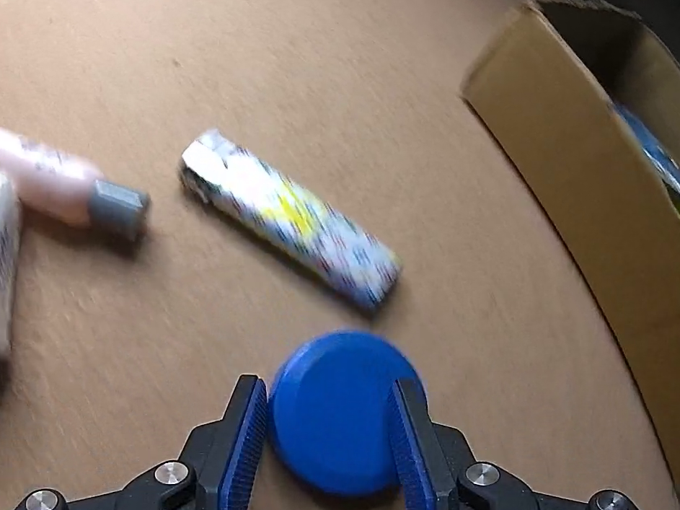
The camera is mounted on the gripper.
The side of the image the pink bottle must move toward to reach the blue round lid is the right.
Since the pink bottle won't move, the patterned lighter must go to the left in the image to meet it.
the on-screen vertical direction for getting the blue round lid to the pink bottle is up
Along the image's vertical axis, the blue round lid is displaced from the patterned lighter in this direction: down.
